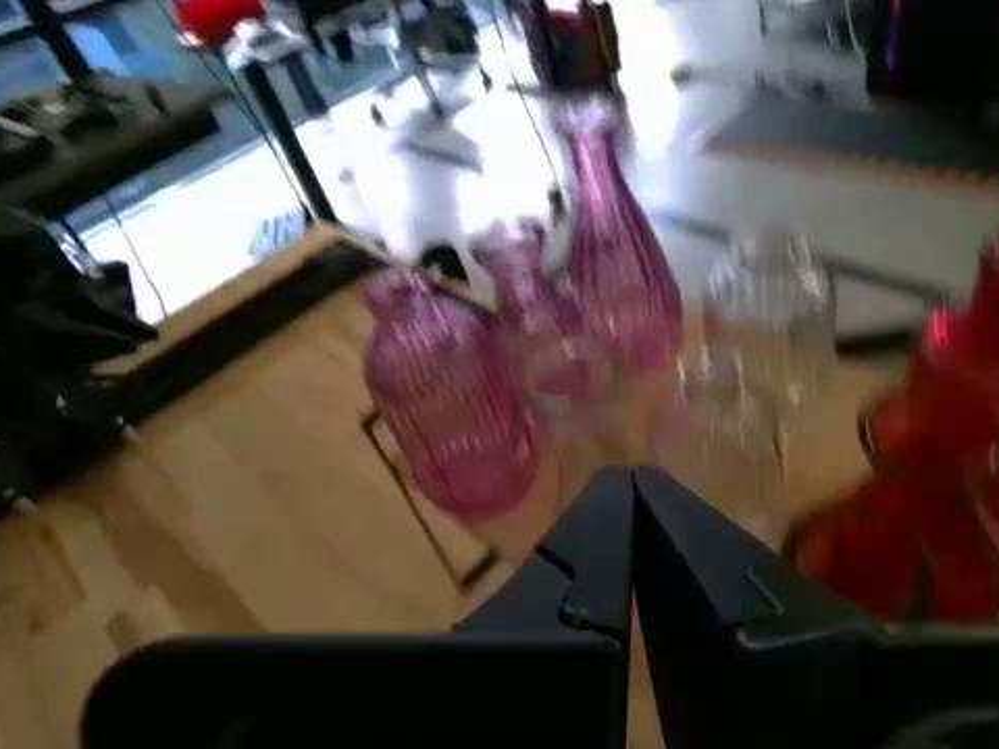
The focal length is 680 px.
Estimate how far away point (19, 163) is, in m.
0.934
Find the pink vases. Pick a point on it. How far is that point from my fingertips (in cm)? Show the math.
Where the fingertips would meet: pixel (635, 490), depth ≈ 10.9 cm
Pink vases: pixel (452, 406), depth ≈ 30.4 cm
Forward = object depth − fingertip depth = 30.4 − 10.9 = 19.5 cm
Right of the fingertips ≈ -6.3 cm
Down from the fingertips ≈ -0.4 cm
Distance = √(forward² + right² + down²) = √(19.5² + (-6.3)² + (-0.4)²) = 20.5 cm
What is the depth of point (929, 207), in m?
2.145
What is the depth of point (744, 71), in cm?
317.8
